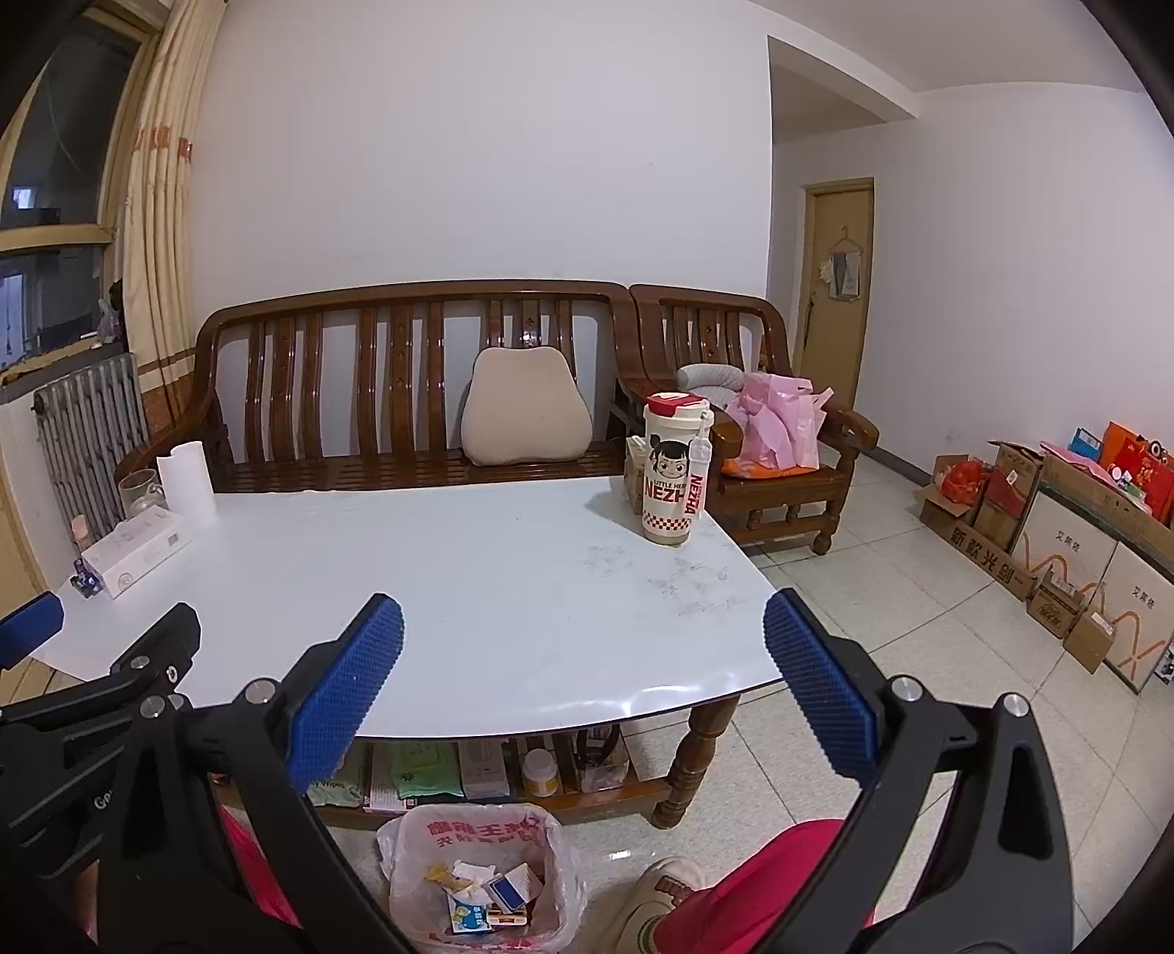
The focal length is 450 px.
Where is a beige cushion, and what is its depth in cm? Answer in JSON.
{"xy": [523, 409], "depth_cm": 140.3}
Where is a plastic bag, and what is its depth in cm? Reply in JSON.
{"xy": [503, 836], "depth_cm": 49.4}
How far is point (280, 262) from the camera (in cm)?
123.6
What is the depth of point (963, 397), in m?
1.82
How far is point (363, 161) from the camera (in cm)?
118.8
